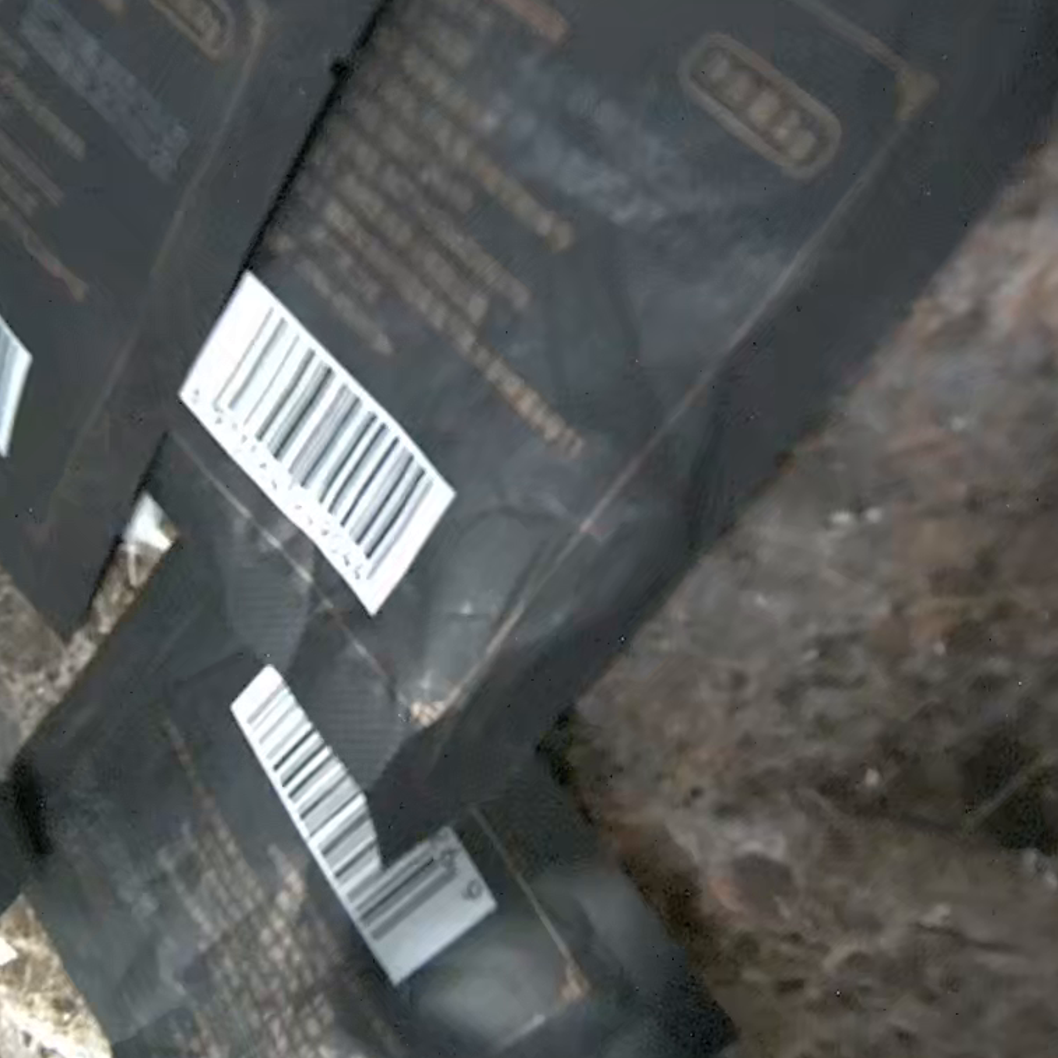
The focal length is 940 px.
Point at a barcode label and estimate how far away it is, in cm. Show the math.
Pixel: (410, 904)
Edge pixels: (264, 669), (447, 944)
Size in pixels = √((447 − 264)² + (944 − 669)²) = 330 px
Actual size ≈ 3.6 cm
Depth = focal length × actual size ÷ size in pixels = 940 × 3.6 ÷ 330 = 10.3 cm
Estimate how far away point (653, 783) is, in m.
0.095
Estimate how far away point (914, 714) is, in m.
0.083
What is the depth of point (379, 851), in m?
0.107
